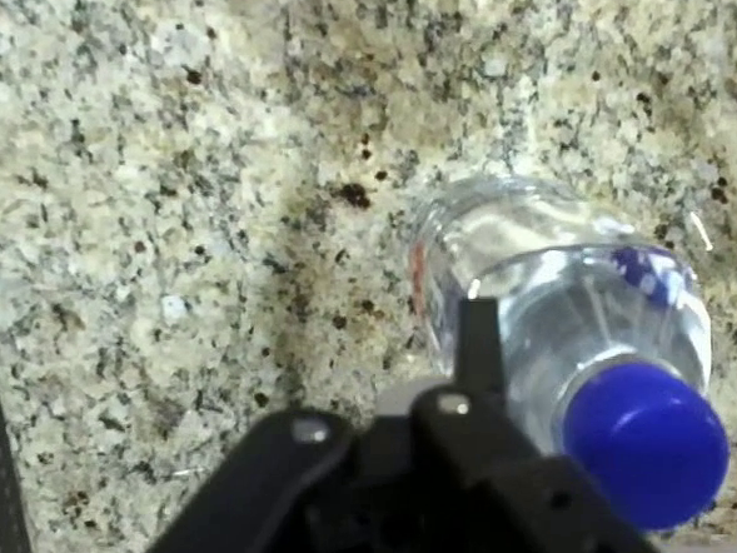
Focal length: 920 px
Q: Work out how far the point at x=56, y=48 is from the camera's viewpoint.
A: 12.6 in
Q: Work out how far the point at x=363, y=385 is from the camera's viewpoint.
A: 13.9 in
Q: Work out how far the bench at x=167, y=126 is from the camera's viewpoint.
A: 12.9 in
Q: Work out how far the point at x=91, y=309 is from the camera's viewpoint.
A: 13.5 in
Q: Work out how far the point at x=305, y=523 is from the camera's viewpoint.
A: 4.1 in
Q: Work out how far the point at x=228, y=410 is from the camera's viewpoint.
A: 13.9 in
